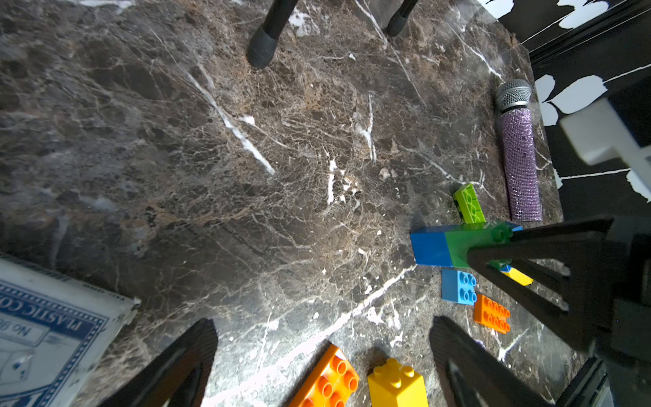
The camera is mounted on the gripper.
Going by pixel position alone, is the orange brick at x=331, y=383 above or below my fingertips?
below
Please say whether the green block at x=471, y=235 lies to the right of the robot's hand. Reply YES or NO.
YES
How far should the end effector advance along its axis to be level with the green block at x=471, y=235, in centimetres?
about 10.4 cm
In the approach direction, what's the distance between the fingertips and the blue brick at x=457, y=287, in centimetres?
about 11.8 cm
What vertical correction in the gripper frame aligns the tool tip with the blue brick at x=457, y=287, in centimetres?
10.6 cm down
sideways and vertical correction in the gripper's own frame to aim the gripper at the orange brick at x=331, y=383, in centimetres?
0.8 cm to the right; 9.8 cm down
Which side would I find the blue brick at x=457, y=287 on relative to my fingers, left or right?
right
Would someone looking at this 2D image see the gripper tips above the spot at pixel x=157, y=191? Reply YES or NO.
NO
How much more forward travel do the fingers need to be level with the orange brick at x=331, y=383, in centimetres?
about 2.8 cm
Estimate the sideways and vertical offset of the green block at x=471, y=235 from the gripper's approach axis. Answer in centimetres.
13.5 cm to the right; 3.1 cm down
